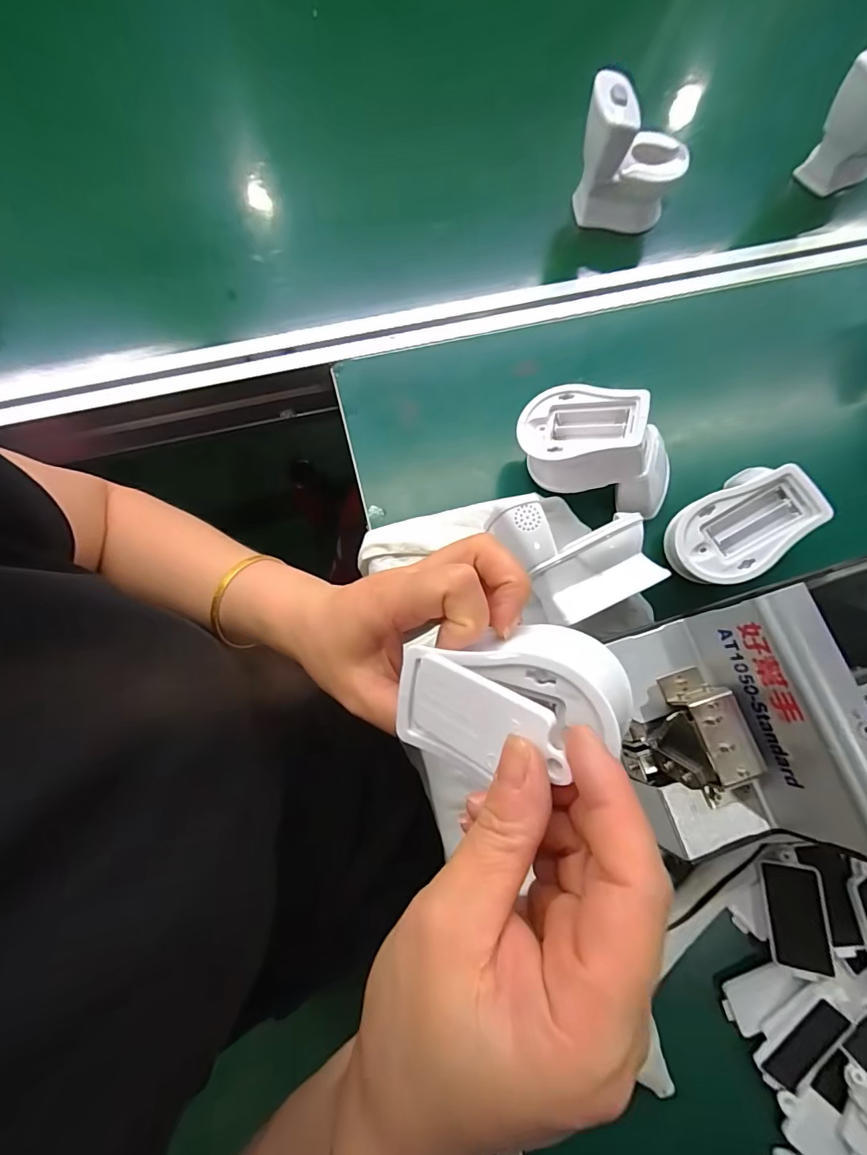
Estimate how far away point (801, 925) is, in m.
0.295
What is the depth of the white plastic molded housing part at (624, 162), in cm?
43.5
